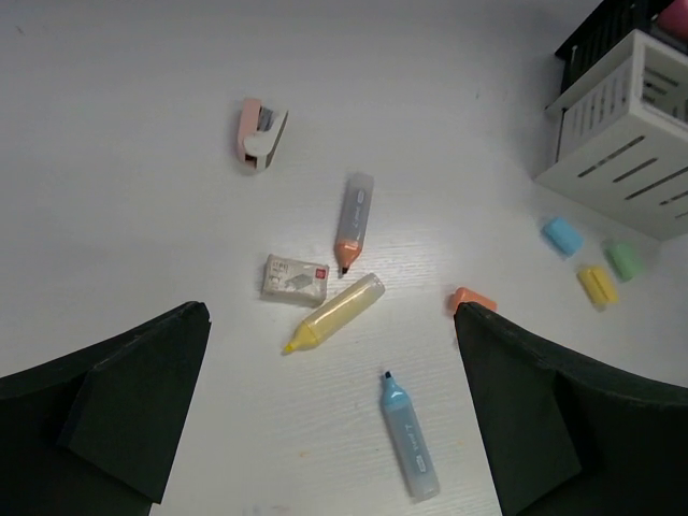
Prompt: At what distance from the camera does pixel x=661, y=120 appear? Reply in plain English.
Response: The estimated depth of pixel x=661, y=120 from the camera is 36.7 centimeters.

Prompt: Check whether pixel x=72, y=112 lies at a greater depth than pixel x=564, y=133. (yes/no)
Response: No.

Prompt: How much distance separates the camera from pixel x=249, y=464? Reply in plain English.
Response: Along the camera's viewing axis, pixel x=249, y=464 is 31.2 centimeters out.

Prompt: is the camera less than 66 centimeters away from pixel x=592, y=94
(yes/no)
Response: Yes.

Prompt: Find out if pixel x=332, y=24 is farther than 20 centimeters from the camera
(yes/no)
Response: Yes.

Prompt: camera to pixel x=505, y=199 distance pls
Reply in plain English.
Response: The range from the camera to pixel x=505, y=199 is 45.7 centimeters.

